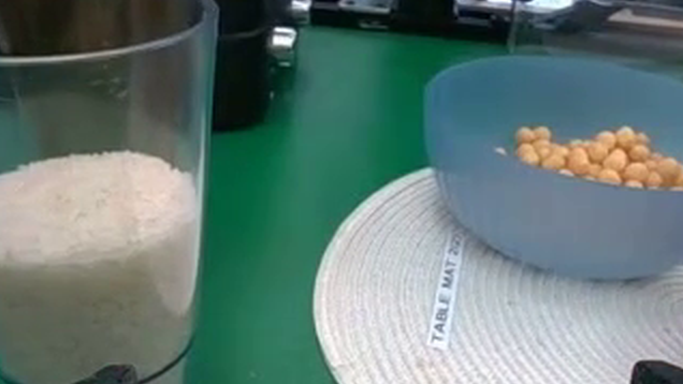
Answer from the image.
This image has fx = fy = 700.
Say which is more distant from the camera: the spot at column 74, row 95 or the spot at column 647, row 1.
the spot at column 647, row 1

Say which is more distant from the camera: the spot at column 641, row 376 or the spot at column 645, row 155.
the spot at column 645, row 155

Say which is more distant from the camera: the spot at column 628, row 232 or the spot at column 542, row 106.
the spot at column 542, row 106

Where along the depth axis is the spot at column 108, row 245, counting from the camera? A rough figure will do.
~17 cm

